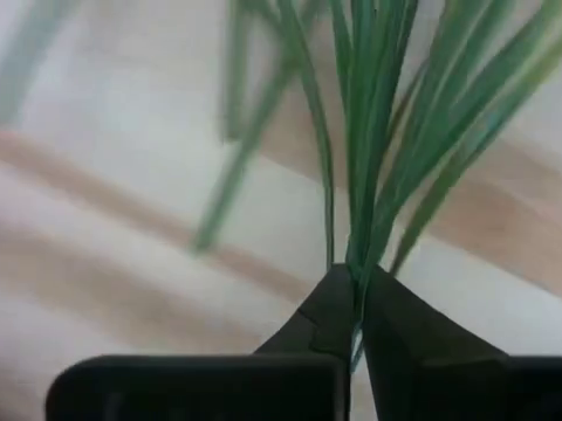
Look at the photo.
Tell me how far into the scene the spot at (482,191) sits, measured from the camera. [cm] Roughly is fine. about 13 cm
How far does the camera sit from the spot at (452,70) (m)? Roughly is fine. about 0.12 m
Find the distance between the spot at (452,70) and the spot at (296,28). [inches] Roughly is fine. about 2 in
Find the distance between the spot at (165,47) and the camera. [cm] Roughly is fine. about 13 cm
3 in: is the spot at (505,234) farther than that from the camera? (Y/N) Y
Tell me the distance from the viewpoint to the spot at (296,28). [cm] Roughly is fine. about 13 cm
